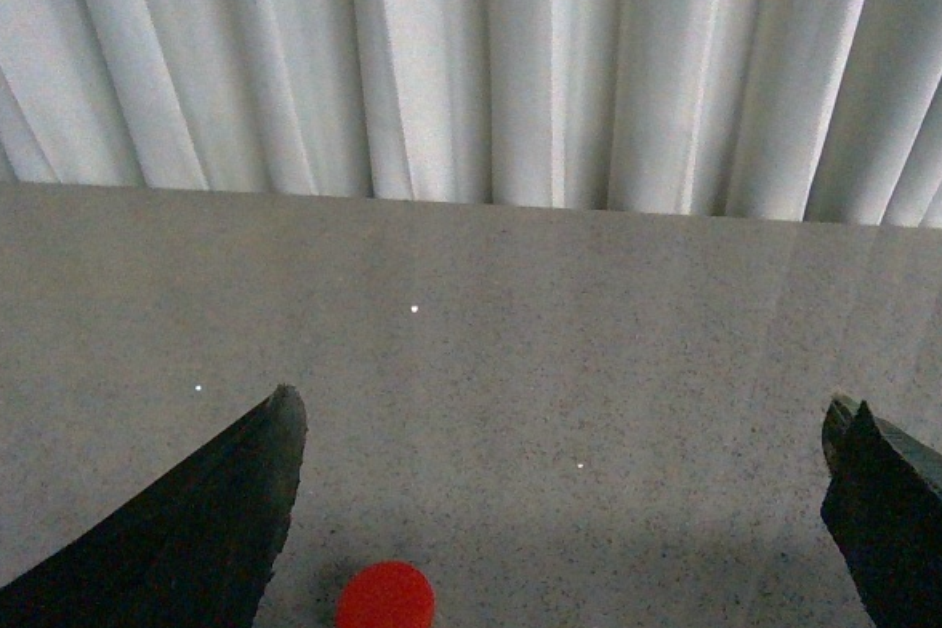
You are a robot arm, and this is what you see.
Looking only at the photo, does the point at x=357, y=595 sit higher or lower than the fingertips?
lower
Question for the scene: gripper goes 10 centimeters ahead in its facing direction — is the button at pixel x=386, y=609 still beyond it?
no
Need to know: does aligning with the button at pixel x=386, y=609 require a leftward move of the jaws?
yes
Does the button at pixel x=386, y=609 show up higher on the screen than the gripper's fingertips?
no
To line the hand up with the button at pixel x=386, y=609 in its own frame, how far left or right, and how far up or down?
left: 5.2 centimeters, down: 16.0 centimeters
